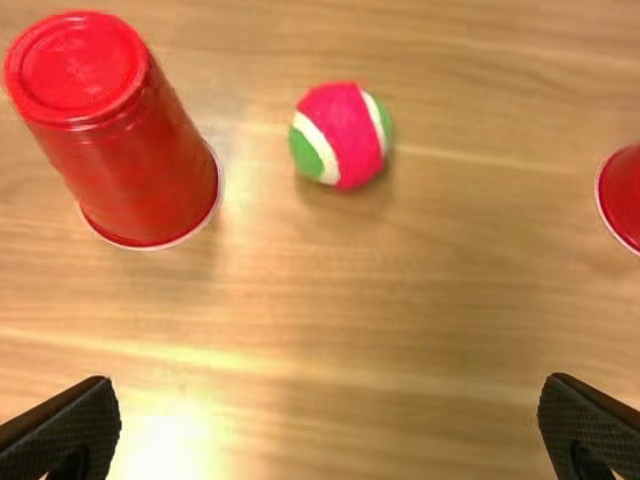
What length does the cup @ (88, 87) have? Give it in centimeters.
14 cm

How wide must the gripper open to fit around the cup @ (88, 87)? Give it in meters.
0.07 m

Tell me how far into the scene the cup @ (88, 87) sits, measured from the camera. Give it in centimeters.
19 cm

